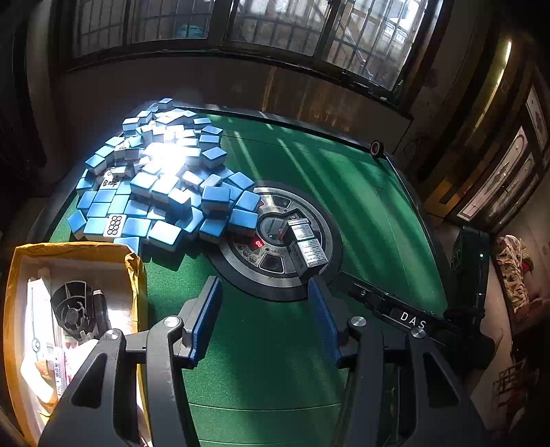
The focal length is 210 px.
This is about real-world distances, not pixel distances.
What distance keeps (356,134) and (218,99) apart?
0.942m

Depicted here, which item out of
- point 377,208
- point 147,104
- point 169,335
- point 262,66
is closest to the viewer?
point 169,335

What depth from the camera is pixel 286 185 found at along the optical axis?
41.0 centimetres

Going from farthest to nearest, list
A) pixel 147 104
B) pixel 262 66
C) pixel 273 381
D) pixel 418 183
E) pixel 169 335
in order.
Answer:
pixel 418 183 → pixel 262 66 → pixel 147 104 → pixel 273 381 → pixel 169 335

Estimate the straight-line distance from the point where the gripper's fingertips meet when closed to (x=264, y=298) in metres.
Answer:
0.146

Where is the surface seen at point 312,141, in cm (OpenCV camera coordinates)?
(13.7, -24.2, 56.3)

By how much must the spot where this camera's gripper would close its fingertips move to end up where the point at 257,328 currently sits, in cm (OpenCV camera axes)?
(-0.8, 9.0, 10.7)

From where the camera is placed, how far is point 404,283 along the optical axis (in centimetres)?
32.7

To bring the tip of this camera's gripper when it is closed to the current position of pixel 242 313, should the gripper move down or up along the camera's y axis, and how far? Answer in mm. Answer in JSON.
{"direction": "down", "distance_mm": 74}

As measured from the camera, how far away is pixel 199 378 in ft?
0.604

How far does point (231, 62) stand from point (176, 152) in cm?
98.5

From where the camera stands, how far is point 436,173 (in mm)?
1127

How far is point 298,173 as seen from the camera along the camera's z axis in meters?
0.448

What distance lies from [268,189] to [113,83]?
140.3cm

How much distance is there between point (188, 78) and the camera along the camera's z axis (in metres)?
0.974

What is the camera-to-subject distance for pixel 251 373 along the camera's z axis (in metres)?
0.201

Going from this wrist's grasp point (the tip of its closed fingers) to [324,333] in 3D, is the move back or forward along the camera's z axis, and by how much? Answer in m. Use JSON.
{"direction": "back", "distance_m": 0.046}

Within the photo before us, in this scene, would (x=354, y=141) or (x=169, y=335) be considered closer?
(x=169, y=335)

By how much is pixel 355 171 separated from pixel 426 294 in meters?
0.357

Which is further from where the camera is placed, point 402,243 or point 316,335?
point 402,243

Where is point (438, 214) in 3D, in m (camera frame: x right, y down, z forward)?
(1.440, -0.094, 1.317)

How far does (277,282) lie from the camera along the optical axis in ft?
0.923

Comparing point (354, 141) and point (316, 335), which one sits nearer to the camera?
point (316, 335)

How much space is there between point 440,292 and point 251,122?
2.154 feet

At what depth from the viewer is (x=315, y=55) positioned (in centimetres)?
97.2

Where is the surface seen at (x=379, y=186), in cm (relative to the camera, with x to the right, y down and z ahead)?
(31.0, -10.7, 50.7)

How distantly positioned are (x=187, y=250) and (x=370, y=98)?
1393mm
